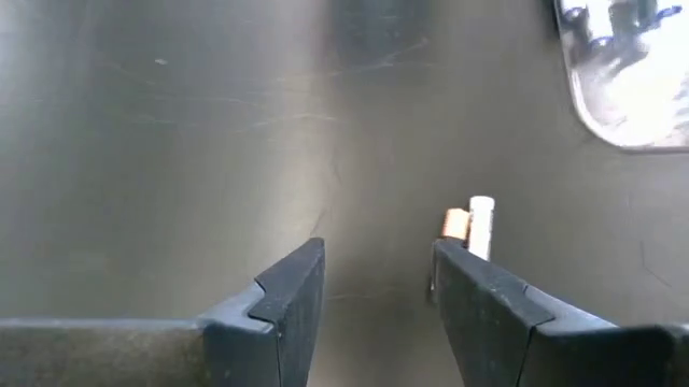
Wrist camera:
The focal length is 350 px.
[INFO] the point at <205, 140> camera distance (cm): 18.0
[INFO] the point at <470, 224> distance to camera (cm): 16.1
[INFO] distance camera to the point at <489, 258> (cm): 16.3
